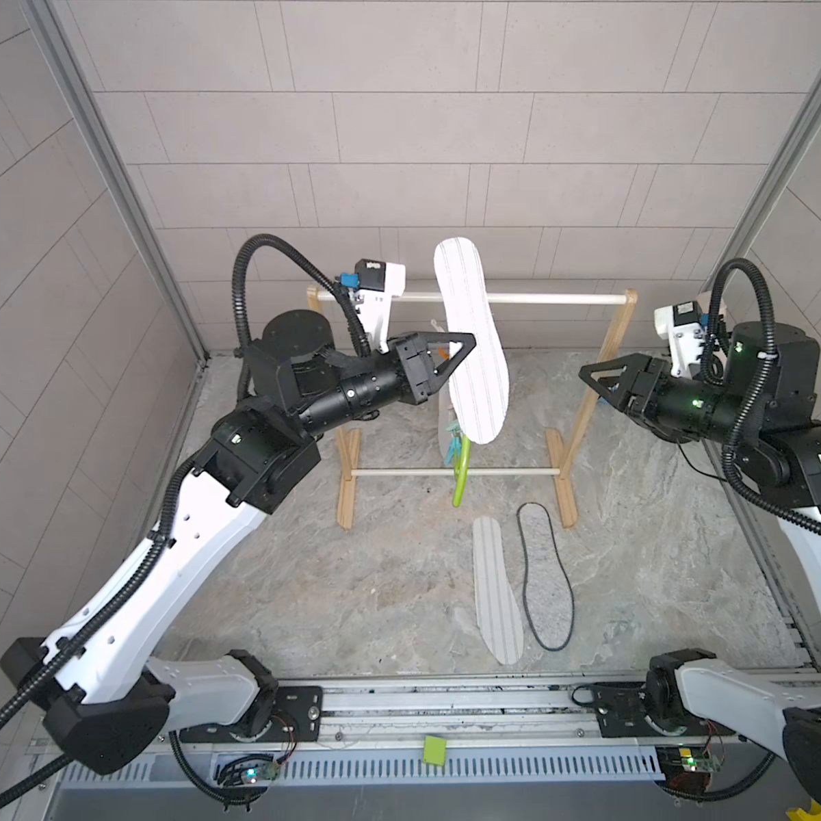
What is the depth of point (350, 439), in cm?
104.8
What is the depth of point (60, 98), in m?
0.80
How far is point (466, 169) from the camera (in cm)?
93.0
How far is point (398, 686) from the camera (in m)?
0.77
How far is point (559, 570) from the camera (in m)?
0.88
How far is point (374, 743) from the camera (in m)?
0.72
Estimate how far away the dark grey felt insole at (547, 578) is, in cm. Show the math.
True size ≈ 24.9 cm
Edges: (542, 505), (552, 651)
Size in pixels = √((552 − 542)² + (651 − 505)²) = 146 px
Focal length ≈ 500 px
Distance = focal length × true size / size in pixels = 500 × 24.9 / 146 = 85.3 cm
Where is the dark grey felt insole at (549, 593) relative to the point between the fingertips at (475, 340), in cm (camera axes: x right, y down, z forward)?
16.0, 39.6, 31.5
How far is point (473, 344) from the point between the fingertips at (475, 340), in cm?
0.8
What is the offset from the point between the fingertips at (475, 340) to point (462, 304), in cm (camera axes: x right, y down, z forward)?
-1.4, -3.8, -0.4
